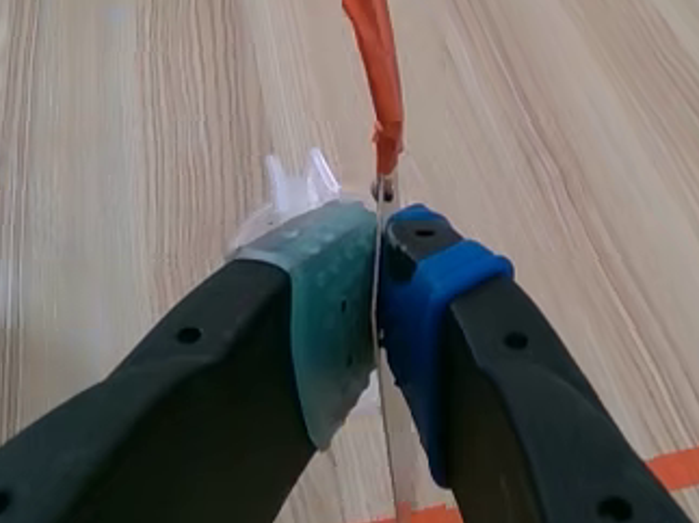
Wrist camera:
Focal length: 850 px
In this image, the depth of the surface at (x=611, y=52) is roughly 0.625m.
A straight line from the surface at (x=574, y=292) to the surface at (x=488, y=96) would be 0.176m long.
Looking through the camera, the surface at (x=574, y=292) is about 0.489m away.
